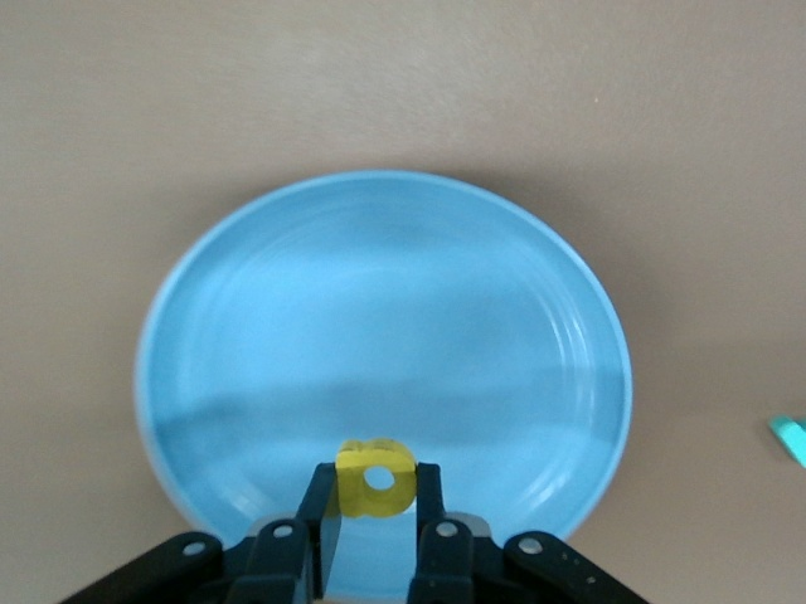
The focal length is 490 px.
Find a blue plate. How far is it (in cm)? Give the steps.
Position in the image: (401, 307)
Edge pixels: (138, 358), (627, 356)
Size in the image = sqrt((627 - 138)^2 + (358 - 356)^2) = 489 px
Actual size ≈ 19.0 cm
Depth = focal length * actual size / size in the image = 490 * 19.0 / 489 = 19.0 cm
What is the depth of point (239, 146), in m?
0.19
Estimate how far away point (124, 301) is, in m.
0.21
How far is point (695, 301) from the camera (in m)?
0.21
